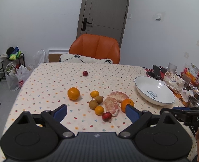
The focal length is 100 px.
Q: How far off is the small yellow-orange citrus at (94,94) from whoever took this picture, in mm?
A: 310mm
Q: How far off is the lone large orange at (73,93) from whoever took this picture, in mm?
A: 275mm
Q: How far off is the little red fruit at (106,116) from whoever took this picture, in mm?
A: 232mm
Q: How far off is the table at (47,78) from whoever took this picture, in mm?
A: 368mm
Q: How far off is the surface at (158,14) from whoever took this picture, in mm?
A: 876mm
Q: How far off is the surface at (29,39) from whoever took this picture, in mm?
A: 1276mm
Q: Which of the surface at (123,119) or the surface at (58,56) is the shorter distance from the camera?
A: the surface at (123,119)
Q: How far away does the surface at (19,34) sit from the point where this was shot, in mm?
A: 1148mm
